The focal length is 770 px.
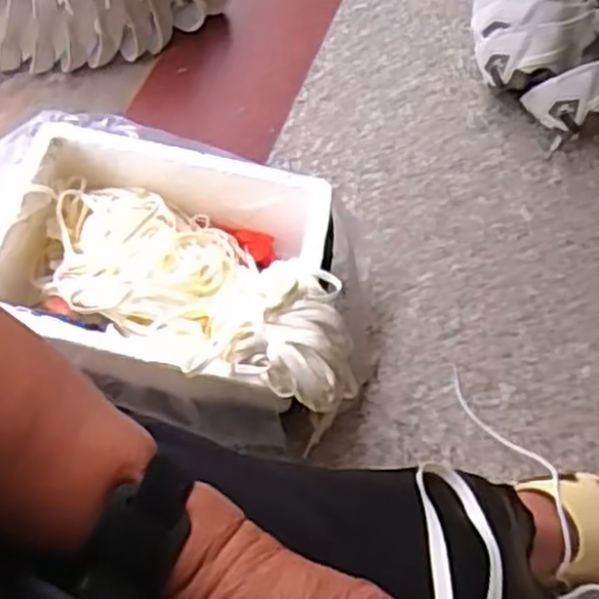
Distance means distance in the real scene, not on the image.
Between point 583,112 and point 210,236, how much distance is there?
54.6 centimetres

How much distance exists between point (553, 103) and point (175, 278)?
603 millimetres

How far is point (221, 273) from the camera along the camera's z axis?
33.93 inches

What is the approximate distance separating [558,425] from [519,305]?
0.152 meters

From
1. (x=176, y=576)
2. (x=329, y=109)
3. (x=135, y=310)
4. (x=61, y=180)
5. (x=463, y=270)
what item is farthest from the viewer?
(x=329, y=109)

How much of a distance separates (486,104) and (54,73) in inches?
25.76

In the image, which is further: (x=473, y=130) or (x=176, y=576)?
(x=473, y=130)

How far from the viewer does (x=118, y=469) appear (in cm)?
34.1

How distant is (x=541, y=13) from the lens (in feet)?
3.372

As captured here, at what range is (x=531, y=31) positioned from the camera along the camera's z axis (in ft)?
3.396

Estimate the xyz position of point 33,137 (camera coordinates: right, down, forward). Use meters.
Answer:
(-0.297, -0.179, 0.823)

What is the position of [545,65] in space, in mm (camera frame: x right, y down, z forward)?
(338, -323, 1052)

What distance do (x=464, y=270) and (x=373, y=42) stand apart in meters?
0.410

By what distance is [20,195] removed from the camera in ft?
2.620

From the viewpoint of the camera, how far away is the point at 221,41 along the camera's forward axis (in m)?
1.170

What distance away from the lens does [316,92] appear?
1125mm

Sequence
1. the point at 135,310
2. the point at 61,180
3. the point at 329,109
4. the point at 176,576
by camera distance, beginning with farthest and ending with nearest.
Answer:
the point at 329,109
the point at 61,180
the point at 135,310
the point at 176,576

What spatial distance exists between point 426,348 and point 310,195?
241mm

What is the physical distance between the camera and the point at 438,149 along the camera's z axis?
109.7 cm

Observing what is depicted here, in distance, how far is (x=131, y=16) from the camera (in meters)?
1.092

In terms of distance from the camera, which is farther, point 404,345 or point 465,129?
point 465,129

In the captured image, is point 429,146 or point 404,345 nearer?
point 404,345

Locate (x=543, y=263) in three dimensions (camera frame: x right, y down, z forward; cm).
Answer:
(31.6, -5.1, 103.3)
